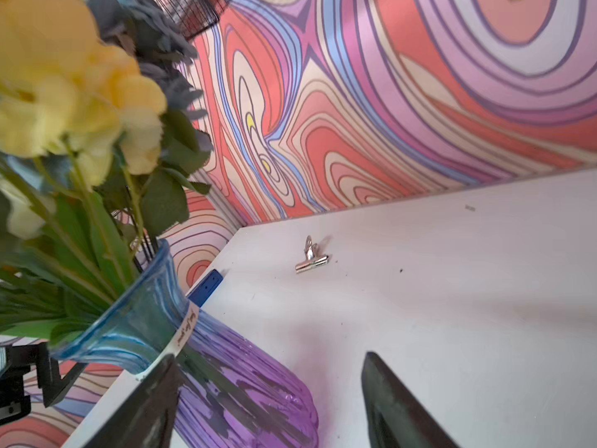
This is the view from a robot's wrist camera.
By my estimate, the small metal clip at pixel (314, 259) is 470mm from the camera.
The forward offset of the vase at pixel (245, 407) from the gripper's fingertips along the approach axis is 64mm.
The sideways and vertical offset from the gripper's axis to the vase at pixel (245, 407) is 22mm left and 132mm down.
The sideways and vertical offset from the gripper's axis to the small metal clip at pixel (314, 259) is 66mm right and 194mm down.
